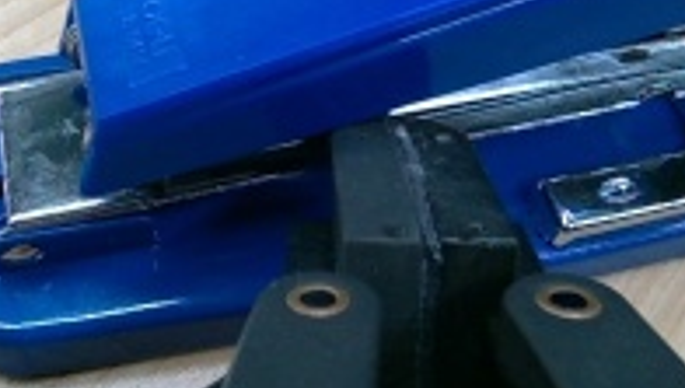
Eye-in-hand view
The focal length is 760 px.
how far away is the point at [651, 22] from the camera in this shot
The depth is 0.088 m.

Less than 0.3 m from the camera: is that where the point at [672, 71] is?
Yes.

